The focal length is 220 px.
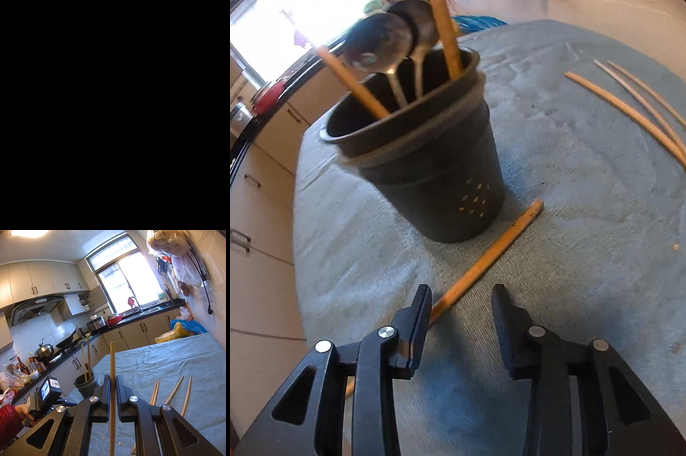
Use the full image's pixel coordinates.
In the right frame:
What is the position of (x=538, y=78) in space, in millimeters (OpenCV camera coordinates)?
(102, -195, 215)

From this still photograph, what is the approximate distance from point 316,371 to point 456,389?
9.4cm

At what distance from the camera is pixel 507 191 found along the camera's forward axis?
0.16m

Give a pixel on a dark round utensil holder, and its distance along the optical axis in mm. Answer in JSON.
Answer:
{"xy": [425, 175], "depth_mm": 94}

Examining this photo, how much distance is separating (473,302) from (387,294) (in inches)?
2.62

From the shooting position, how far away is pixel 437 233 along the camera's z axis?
0.14 meters

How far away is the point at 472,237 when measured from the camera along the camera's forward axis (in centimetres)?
15.2

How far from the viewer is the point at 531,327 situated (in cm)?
7.5

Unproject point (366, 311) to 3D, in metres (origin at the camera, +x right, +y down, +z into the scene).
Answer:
(-0.073, 0.066, 0.151)

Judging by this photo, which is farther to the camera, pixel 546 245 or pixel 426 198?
pixel 546 245

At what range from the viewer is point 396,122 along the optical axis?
68mm

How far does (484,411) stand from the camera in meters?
0.10

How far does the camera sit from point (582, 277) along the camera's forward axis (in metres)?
0.12

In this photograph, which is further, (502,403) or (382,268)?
(382,268)

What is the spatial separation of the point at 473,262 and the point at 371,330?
0.313 feet

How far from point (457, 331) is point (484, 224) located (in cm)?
7.5

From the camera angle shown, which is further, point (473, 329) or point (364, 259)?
point (364, 259)

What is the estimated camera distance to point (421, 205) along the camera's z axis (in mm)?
114
